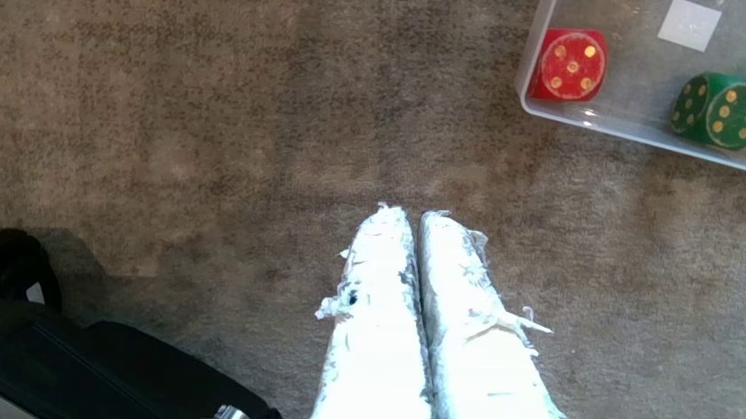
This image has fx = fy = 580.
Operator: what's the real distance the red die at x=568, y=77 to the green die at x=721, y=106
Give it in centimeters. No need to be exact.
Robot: It's about 12 centimeters.
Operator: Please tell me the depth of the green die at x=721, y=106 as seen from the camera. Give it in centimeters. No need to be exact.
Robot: Looks like 41 centimeters.
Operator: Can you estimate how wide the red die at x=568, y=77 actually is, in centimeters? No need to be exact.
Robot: About 5 centimeters, judging by the image.
